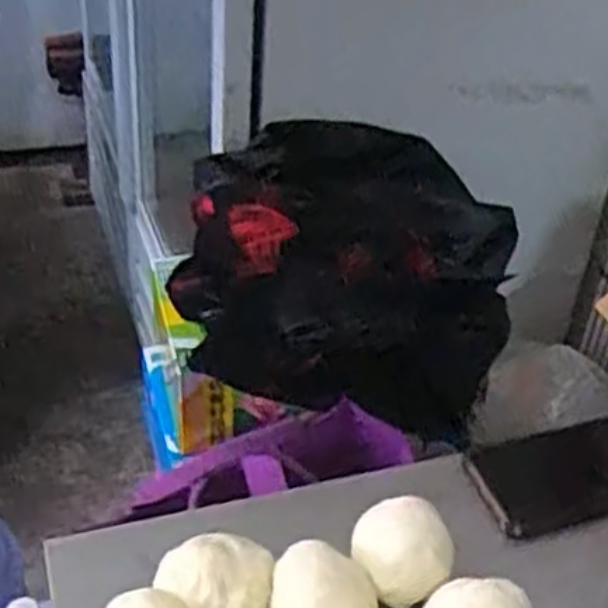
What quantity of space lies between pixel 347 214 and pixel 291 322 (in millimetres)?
142

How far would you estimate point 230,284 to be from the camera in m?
1.005

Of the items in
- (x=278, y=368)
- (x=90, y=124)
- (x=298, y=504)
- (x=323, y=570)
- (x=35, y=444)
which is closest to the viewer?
(x=323, y=570)

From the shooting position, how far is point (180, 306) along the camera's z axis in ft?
3.371

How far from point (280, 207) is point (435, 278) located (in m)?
0.194

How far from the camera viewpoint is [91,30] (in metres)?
2.438

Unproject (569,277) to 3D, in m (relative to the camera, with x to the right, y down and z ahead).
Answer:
(0.389, -0.039, 1.400)

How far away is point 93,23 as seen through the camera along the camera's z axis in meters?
2.399

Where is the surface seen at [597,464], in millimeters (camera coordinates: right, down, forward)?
(220, 120, 720)

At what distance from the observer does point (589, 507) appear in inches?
27.64

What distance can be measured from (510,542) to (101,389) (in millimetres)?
1325

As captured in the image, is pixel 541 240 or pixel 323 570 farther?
pixel 541 240

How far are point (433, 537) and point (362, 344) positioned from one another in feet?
1.197

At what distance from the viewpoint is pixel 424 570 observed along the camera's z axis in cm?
61.8

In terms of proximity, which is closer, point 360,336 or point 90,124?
point 360,336

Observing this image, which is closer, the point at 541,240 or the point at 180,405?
the point at 180,405

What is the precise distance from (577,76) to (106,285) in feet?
3.591

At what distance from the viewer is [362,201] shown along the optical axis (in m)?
1.047

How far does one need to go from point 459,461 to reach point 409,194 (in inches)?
16.47

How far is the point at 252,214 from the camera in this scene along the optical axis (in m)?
0.991

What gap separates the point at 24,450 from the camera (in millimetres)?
1798

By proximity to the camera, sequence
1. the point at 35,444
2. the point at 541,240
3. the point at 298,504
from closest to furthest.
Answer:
1. the point at 298,504
2. the point at 541,240
3. the point at 35,444

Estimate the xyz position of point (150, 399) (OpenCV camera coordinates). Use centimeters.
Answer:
(-17.0, 10.6, 108.9)
